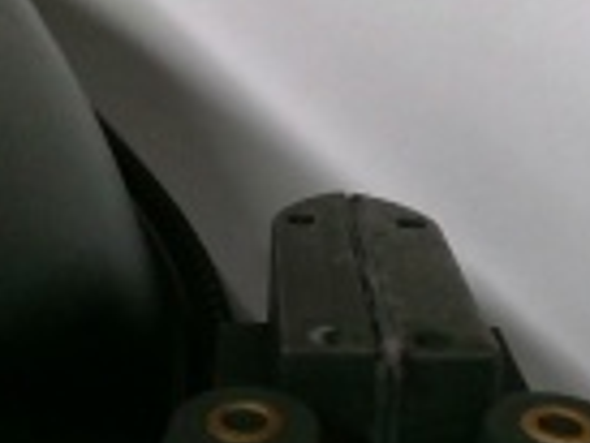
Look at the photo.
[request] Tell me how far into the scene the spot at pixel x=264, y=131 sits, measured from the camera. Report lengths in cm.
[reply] 15.3 centimeters
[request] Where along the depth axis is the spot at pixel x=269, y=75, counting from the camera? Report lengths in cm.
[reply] 15.7 centimeters
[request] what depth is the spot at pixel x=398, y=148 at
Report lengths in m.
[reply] 0.148 meters
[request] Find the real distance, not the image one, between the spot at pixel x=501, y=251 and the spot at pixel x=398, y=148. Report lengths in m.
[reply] 0.023 meters
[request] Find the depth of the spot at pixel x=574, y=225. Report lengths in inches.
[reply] 5.5 inches
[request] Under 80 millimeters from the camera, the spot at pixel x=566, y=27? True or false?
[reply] False
